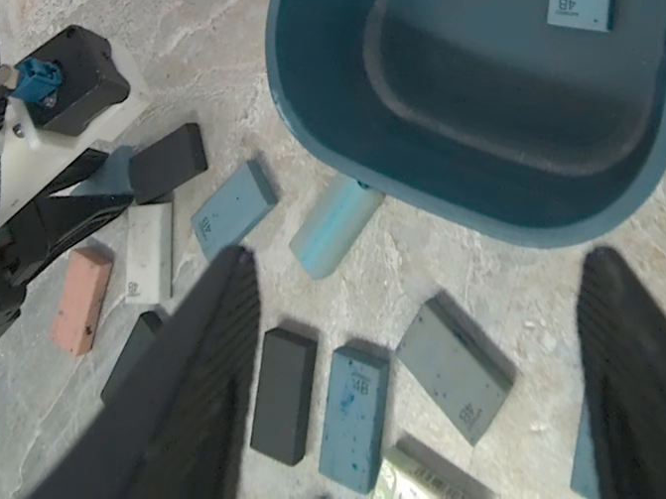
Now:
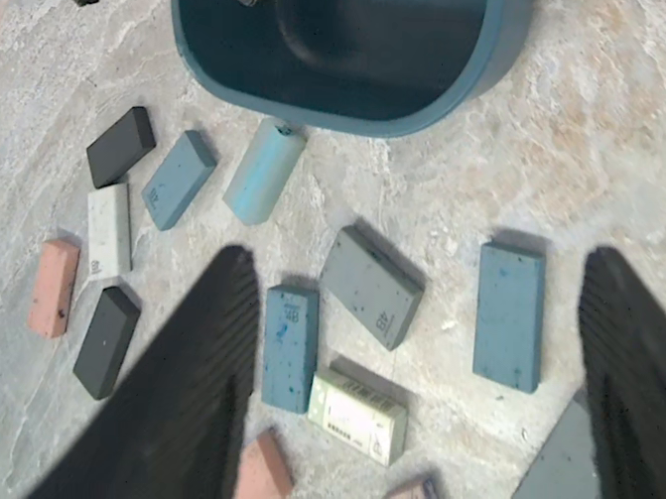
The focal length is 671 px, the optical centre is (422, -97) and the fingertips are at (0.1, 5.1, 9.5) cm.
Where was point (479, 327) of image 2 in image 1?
[578, 437]
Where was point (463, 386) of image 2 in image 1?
[552, 495]
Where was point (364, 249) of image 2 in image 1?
[449, 328]
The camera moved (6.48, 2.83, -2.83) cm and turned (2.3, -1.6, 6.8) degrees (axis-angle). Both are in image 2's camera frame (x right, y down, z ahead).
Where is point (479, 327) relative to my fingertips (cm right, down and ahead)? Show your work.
In image 1: (578, 437)
Lens distortion: small
With the camera's turn undone = (578, 437) rotated by (-2.3, 1.6, -6.8) degrees = (670, 463)
Shift in x = 670 - 479 = 191 px
Pixels from centre = 670 - 422 = 248 px
Depth = (focal length * move right - pixels from centre * move ahead) / shift = (671 * 6.48 - 248 * (-2.83)) / 191 = (4348.08 - (-701.84)) / 191 = 5049.92 / 191 = 26.4 cm
Right of the camera ~ 2.3 cm
Down from the camera ~ 15.6 cm
Offset = (right, down, depth) - fingertips = (2.3, 15.6, 26.4) - (0.1, 5.1, 9.5) = (2.2, 10.5, 16.9) cm
If I closed now, would that point be between the fingertips? no
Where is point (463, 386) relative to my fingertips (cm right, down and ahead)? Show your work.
In image 1: (552, 495)
Lens distortion: small
With the camera's turn undone = (552, 495) rotated by (-2.3, 1.6, -6.8) degrees = (651, 527)
Shift in x = 651 - 463 = 188 px
Pixels from centre = 651 - 422 = 229 px
Depth = (focal length * move right - pixels from centre * move ahead) / shift = (671 * 6.48 - 229 * (-2.83)) / 188 = (4348.08 - (-648.07)) / 188 = 4996.15 / 188 = 26.6 cm
Right of the camera ~ 1.7 cm
Down from the camera ~ 17.9 cm
Offset = (right, down, depth) - fingertips = (1.7, 17.9, 26.6) - (0.1, 5.1, 9.5) = (1.6, 12.8, 17.1) cm
If I closed now, would that point be between the fingertips? no
